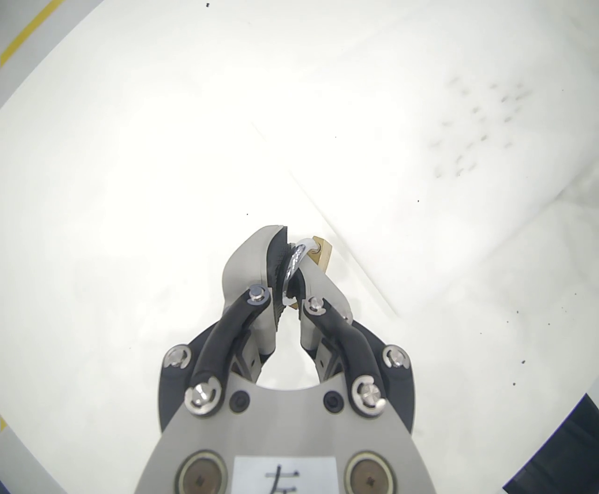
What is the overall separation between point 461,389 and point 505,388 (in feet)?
0.14

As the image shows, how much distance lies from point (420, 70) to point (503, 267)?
17.8cm

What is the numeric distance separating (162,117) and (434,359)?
0.986ft

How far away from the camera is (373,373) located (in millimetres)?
65

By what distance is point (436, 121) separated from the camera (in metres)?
0.18

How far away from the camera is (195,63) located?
0.18 metres

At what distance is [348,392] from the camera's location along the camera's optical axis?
6.2 centimetres

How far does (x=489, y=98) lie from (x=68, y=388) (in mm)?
444

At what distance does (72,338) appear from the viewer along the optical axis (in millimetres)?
179

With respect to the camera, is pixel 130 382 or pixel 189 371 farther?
pixel 130 382

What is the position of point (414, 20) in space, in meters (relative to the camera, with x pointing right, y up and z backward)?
(0.107, 0.198, -0.178)

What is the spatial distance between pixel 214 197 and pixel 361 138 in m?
0.13

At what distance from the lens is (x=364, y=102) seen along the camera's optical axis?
0.583ft

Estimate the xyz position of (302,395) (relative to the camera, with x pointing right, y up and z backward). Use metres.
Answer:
(0.003, -0.042, -0.062)

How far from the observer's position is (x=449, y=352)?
17.8 cm

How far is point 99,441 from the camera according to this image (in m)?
0.18

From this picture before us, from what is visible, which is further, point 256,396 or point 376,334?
point 376,334

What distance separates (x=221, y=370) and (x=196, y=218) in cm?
13.9

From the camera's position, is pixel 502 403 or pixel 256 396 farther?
pixel 502 403

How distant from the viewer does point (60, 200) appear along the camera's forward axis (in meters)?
0.18

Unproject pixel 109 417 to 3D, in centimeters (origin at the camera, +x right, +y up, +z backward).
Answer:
(-15.8, -14.7, -17.9)
